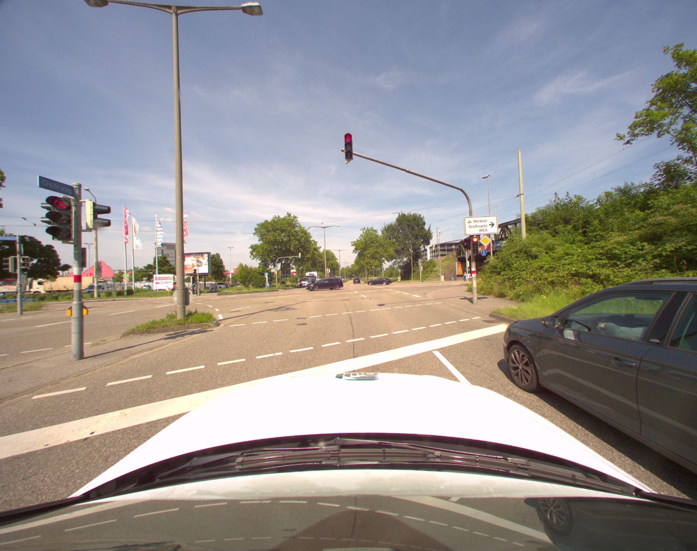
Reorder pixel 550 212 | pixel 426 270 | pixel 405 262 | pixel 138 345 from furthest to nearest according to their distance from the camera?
pixel 405 262 → pixel 426 270 → pixel 550 212 → pixel 138 345

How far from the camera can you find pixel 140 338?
22.7 feet

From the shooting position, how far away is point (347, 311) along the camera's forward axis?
11.1 metres

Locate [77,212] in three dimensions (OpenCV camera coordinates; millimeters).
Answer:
(-5425, -1193, 5130)

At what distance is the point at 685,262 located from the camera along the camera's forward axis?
27.1ft

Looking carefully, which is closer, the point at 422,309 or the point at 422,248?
the point at 422,309

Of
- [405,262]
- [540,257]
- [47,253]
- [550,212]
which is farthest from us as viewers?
[405,262]

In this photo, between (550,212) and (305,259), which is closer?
(550,212)

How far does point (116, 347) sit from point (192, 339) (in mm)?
1573

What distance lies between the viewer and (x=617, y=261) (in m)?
9.33

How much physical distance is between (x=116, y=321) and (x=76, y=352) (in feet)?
20.1

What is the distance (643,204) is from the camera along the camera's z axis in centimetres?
1395

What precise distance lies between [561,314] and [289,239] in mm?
46766

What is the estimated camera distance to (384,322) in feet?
27.1

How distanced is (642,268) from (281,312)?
13286 mm

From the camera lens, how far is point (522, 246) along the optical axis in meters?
16.1

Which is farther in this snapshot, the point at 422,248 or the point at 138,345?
the point at 422,248

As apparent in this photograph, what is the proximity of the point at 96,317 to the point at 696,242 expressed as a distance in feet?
74.7

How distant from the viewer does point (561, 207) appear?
19674mm

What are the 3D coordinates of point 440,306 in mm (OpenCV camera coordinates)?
(4023, 1480, 12108)

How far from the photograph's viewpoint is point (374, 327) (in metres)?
7.69

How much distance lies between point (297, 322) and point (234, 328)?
1918 mm

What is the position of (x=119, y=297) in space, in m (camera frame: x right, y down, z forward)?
(-24.06, 2.41, 26.84)
